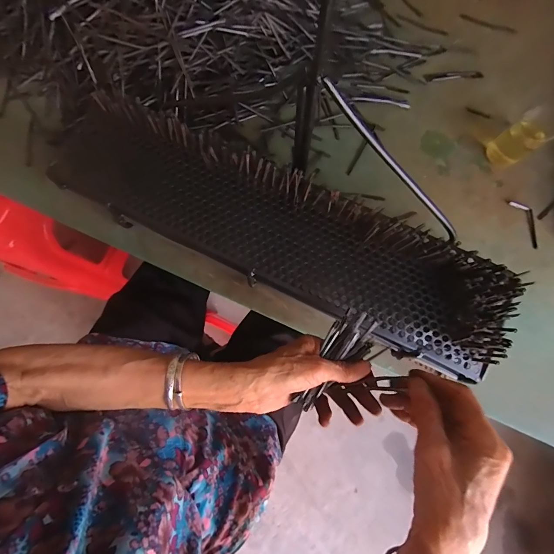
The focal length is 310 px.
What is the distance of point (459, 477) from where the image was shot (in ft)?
0.759

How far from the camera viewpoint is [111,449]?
0.297 metres

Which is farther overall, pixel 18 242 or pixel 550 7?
pixel 18 242

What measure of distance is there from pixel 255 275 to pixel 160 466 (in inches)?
8.84

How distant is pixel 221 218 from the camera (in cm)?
39.6

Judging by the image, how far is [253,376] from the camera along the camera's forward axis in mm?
287

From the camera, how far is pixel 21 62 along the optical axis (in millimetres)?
510

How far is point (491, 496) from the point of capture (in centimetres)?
22.5

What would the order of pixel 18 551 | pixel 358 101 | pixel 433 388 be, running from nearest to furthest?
pixel 18 551, pixel 433 388, pixel 358 101

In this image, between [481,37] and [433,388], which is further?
[481,37]

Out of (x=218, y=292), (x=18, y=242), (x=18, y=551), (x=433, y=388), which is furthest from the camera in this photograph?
(x=18, y=242)

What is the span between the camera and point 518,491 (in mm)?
978

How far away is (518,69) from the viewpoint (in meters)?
0.527

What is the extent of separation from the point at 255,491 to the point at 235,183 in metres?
0.393

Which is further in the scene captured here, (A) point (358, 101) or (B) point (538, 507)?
(B) point (538, 507)

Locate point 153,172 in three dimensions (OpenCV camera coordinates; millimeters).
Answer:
(-167, -141, 419)

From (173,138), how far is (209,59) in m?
0.139

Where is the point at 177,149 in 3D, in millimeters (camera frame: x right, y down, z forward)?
(-134, -172, 416)

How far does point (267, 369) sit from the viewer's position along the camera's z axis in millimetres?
289

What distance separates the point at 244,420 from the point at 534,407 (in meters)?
0.407

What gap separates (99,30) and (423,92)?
1.630 feet

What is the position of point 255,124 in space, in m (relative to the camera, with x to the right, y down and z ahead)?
(-0.036, -0.252, 0.509)

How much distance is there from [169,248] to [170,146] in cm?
14.1
